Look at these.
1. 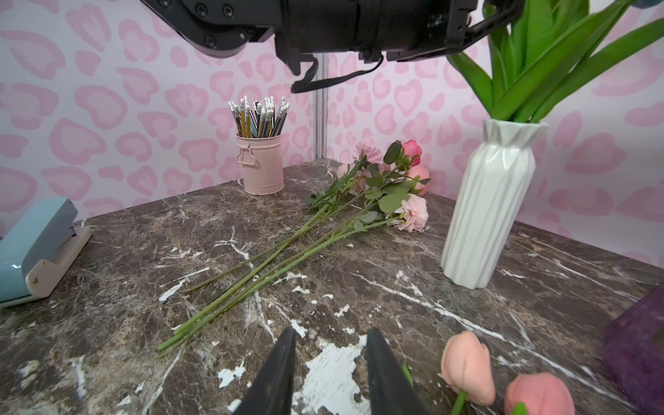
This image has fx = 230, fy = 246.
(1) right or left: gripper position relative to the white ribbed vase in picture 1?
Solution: left
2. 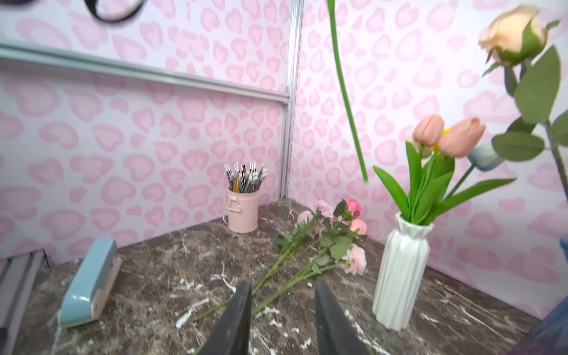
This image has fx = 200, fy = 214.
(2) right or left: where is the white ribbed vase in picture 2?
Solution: right
